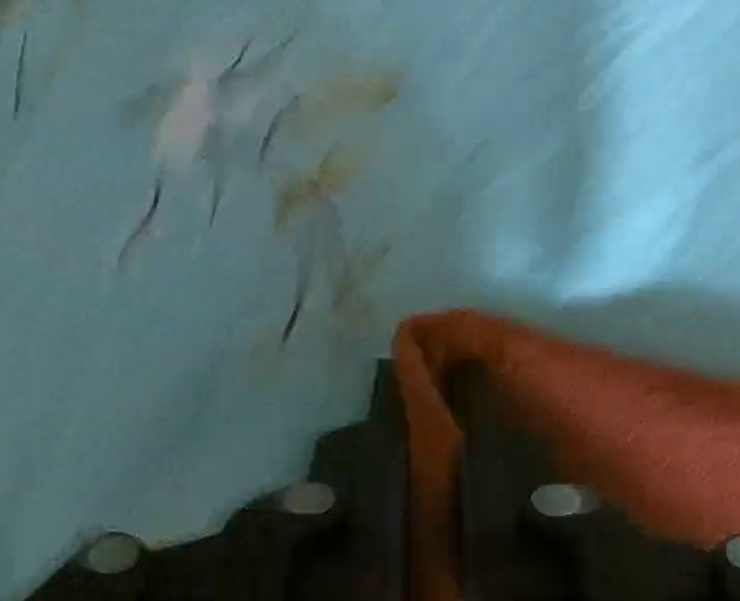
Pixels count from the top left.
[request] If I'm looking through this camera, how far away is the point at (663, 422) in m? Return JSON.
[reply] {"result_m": 0.111}
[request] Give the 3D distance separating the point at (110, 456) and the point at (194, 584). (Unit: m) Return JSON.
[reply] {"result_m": 0.135}
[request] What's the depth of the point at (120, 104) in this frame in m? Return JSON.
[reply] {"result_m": 0.186}
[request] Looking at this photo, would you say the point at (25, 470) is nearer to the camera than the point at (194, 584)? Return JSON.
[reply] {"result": false}
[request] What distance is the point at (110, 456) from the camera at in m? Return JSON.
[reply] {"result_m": 0.187}
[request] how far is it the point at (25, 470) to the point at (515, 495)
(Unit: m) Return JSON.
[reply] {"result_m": 0.175}
